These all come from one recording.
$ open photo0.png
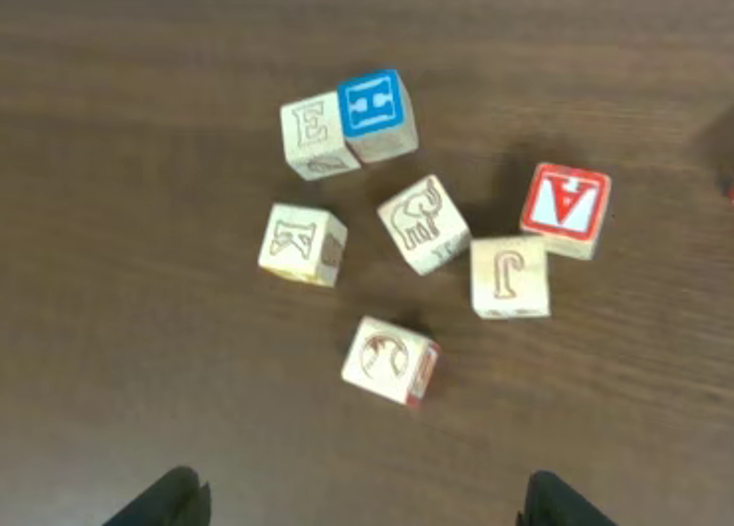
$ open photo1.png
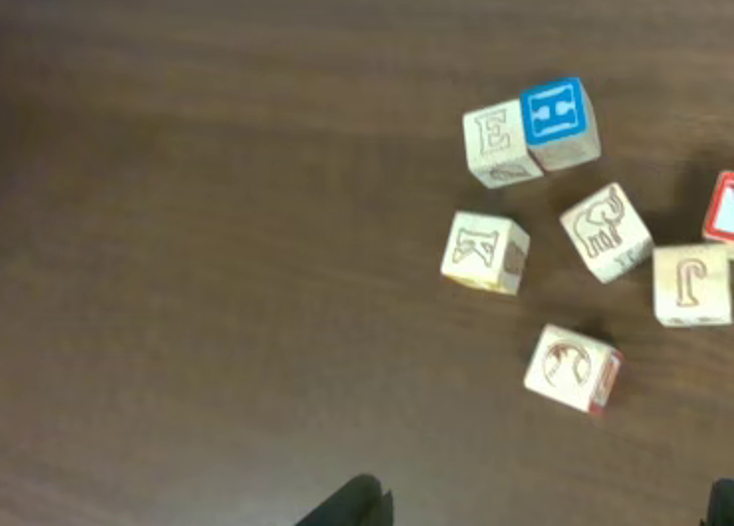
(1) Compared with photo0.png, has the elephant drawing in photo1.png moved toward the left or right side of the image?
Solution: right
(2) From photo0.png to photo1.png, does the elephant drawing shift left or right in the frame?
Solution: right
